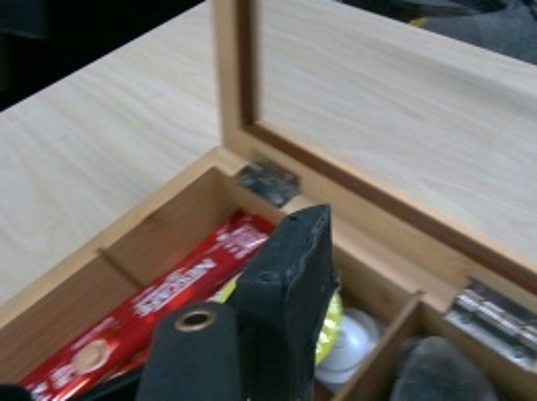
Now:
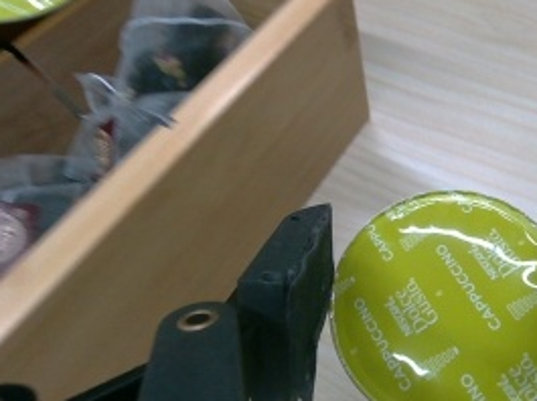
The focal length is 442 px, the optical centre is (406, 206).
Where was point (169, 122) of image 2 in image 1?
out of view
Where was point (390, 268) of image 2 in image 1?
out of view
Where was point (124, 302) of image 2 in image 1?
out of view
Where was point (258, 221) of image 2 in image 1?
out of view
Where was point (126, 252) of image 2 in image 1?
out of view
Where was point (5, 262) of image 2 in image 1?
out of view
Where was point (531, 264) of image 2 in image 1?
out of view
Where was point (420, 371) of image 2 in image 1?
out of view
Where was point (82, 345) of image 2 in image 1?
out of view
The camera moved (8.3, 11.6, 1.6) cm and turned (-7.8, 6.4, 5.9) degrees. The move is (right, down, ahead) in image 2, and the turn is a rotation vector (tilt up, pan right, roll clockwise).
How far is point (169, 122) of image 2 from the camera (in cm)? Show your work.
Same point in image 1: out of view, so can't triangulate
Depth ≈ 12.4 cm
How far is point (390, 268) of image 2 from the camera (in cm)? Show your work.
Same point in image 1: out of view, so can't triangulate
Depth ≈ 8.4 cm
